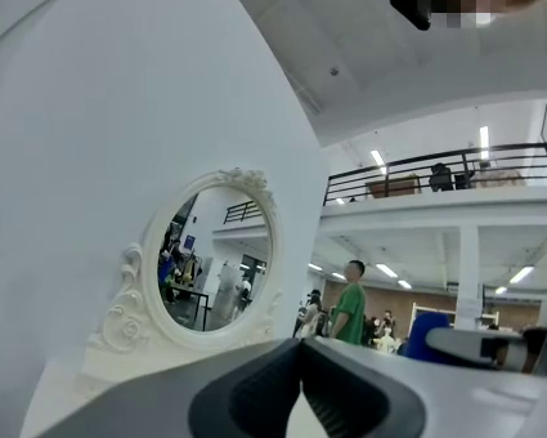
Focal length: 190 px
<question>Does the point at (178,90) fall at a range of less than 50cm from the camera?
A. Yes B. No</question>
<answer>B.</answer>
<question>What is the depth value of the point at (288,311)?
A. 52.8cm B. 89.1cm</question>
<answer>B.</answer>
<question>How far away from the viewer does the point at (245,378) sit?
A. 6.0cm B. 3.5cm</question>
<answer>A.</answer>
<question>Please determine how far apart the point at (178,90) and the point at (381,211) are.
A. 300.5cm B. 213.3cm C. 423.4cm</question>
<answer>A.</answer>
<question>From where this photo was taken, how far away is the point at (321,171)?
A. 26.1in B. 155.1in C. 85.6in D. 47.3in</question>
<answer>D.</answer>
